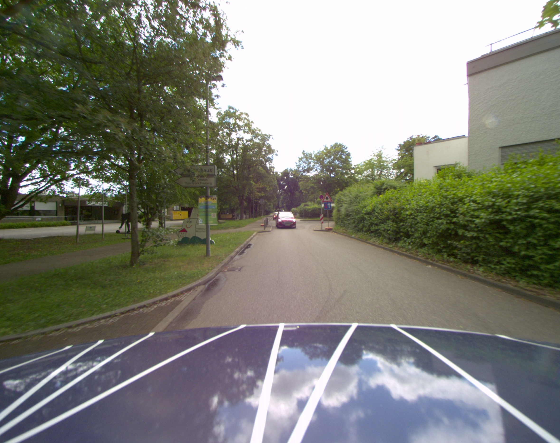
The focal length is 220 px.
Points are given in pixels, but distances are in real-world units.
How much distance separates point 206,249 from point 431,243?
335 inches

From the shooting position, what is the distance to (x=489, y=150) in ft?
31.1

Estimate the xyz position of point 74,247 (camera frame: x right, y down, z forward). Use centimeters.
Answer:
(-1187, 146, 1272)

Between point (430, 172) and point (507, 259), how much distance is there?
1106cm

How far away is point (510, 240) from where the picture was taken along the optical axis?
168 inches

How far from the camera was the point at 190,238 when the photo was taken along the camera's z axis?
35.1 feet

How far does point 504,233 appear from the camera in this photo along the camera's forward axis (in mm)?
4322

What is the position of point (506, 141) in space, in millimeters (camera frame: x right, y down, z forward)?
(9764, -3435, 9127)

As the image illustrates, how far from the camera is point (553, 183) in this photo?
368cm

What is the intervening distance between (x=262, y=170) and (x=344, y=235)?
87.3ft

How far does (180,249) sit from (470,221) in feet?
33.5

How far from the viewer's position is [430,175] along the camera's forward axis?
13.4 m

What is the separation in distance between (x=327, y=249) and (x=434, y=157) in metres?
9.89

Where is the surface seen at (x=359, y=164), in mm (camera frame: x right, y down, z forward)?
(15816, -11223, 42257)

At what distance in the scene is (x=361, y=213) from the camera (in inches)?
464

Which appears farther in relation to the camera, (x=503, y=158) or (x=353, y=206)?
(x=353, y=206)

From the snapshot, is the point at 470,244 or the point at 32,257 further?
the point at 32,257

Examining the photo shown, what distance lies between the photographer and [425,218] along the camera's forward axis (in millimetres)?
6411

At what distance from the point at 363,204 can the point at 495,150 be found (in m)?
5.92

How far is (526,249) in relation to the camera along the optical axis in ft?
12.7

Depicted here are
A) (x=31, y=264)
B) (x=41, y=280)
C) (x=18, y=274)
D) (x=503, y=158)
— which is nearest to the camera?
(x=41, y=280)

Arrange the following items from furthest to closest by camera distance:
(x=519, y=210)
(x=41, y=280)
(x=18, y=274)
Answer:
(x=18, y=274), (x=41, y=280), (x=519, y=210)

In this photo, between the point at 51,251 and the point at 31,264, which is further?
the point at 51,251
